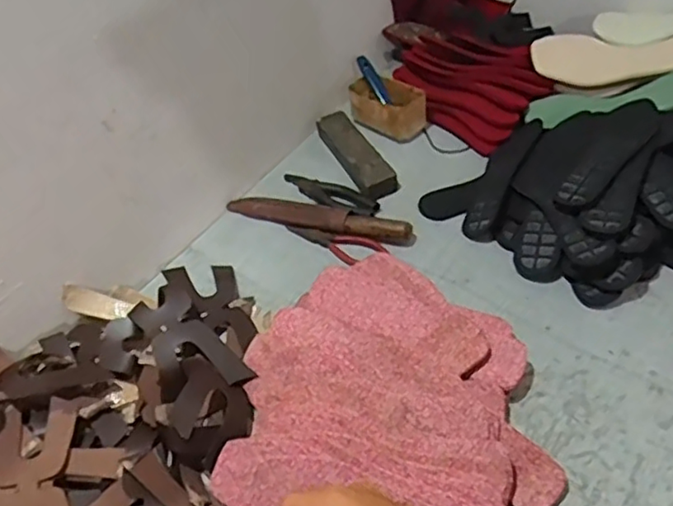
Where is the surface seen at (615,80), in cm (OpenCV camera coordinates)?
(44.0, -27.1, 99.0)

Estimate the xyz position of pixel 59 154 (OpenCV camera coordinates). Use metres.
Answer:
(-0.300, -0.106, 0.683)

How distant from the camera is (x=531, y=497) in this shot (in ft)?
1.987

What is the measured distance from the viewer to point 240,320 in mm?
789

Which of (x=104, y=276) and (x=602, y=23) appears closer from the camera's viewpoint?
(x=104, y=276)

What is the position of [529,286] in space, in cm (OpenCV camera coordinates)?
(24.0, 4.2, 78.6)

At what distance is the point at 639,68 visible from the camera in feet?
3.182

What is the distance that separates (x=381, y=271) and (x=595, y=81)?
0.512 metres

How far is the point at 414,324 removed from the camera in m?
0.722

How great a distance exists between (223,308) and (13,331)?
24.1 cm

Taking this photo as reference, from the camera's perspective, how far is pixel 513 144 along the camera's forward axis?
0.931 metres

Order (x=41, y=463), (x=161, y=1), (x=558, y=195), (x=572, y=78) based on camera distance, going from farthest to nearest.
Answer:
(x=572, y=78) > (x=558, y=195) > (x=161, y=1) > (x=41, y=463)

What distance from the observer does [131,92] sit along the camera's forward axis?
2.403ft

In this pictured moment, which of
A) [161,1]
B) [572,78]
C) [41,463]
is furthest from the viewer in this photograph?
[572,78]

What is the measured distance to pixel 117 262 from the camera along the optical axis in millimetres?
808

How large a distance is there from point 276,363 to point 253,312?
12.0cm

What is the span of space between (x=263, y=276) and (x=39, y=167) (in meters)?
0.311

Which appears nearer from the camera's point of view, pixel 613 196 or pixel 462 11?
pixel 613 196

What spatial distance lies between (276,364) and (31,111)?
0.364 metres

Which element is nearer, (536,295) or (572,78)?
(536,295)

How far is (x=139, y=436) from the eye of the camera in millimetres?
669

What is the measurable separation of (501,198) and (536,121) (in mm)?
177

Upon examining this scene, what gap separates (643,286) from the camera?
76.1 centimetres
